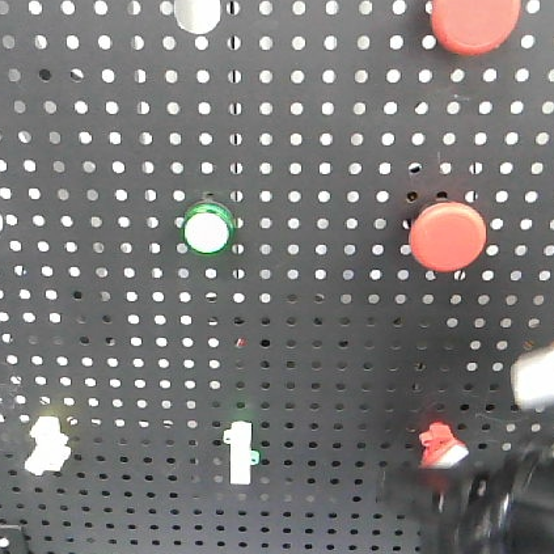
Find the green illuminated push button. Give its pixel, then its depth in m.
(208, 228), 0.346 m
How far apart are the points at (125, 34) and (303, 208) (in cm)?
12.7
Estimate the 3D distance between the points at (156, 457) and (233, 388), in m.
0.079
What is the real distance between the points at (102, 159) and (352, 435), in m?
0.233
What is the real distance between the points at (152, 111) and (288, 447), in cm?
23.1
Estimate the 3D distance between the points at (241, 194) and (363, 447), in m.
0.191
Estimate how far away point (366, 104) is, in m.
0.327
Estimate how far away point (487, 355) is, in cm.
39.4
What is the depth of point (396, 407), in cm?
41.1
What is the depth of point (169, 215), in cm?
35.7
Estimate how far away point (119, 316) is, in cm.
38.6
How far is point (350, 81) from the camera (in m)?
0.323
